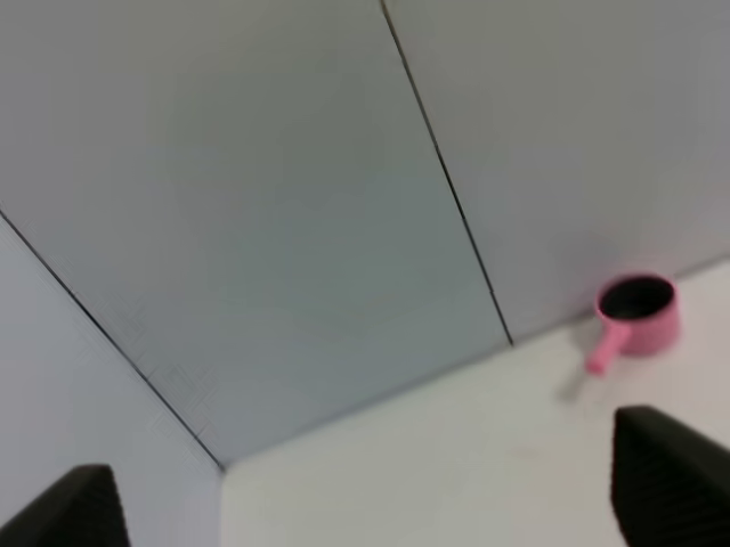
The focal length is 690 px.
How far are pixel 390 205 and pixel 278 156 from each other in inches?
5.28

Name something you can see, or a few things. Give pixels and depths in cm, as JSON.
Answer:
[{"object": "pink pot", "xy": [638, 313], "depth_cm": 81.8}]

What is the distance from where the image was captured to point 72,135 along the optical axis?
2.185ft

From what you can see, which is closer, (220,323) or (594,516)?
(594,516)

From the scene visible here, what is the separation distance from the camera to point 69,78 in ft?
2.092

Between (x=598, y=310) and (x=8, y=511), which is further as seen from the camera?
(x=598, y=310)

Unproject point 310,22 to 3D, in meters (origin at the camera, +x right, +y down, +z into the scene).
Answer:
(-0.055, -0.235, 0.640)

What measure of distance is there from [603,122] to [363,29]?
27.7cm

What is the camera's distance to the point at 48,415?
25.92 inches

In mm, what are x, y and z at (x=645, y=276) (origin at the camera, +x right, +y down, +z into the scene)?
(322, -1, 818)

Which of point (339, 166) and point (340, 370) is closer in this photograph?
point (339, 166)

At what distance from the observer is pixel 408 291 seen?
2.698 ft

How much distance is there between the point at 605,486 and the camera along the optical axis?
2.260 feet

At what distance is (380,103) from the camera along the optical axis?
69.1 cm

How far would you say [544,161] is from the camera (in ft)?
2.475

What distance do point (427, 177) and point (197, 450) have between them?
455 mm

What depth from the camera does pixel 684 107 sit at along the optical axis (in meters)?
0.741

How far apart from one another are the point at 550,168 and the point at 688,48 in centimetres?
17.6
